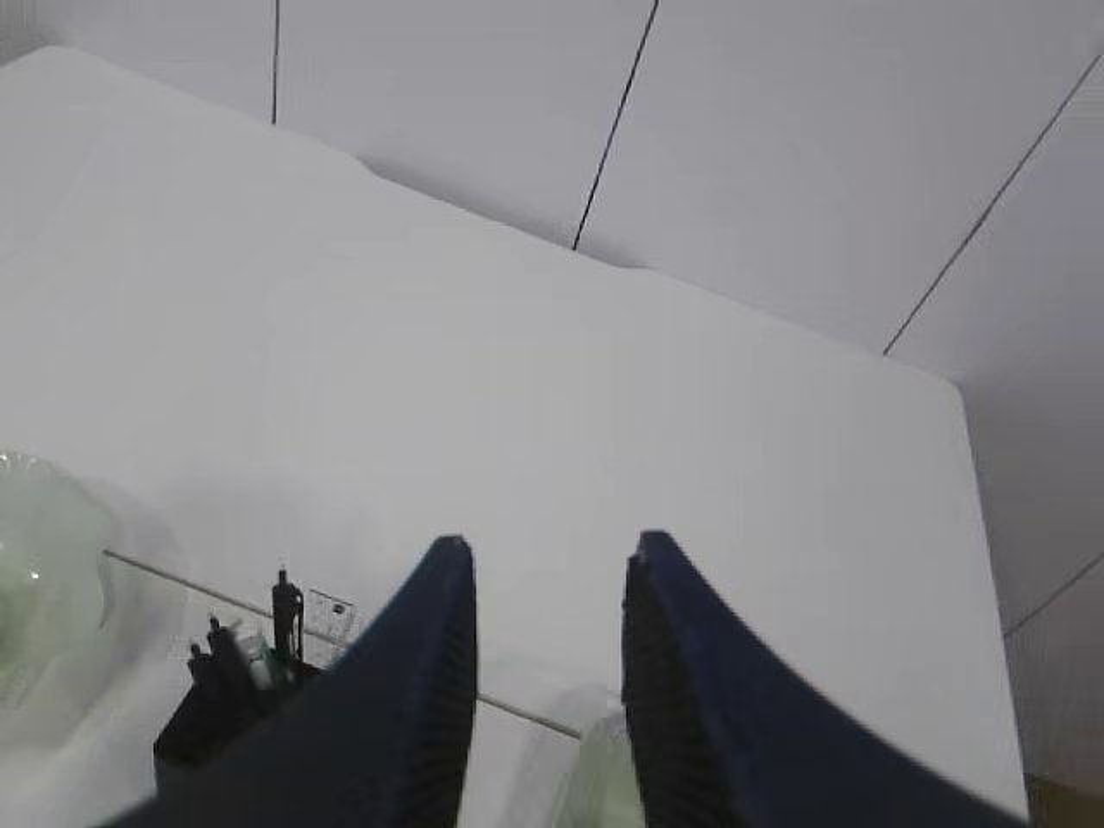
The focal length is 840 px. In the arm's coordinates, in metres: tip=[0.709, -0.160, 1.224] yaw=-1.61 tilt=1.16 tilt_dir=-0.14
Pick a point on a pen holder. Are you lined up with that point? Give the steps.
Pen holder: pixel (226, 715)
Where the gripper would land if lowered straight down: below the image
Error right in the image ≈ -0.078 m
Error up in the image ≈ 0.110 m
Image right, in the arm's axes = (cos(yaw), sin(yaw)) = (cos(-1.61), sin(-1.61)) = (-0.039, -0.999)
Image up, in the arm's axes = (-sin(yaw), cos(yaw)) = (0.999, -0.039)
Move = error right × image right + error up × image up = -0.078 × (-0.039, -0.999) + 0.110 × (0.999, -0.039) = (0.113, 0.074) m
New position = tip + move = (0.709, -0.160) + (0.113, 0.074) = (0.822, -0.086) m
Length of the move = √(0.113² + 0.074²) = 0.135 m
Lined up (within 0.02 m)? 0.135 ≥ 0.02, so no
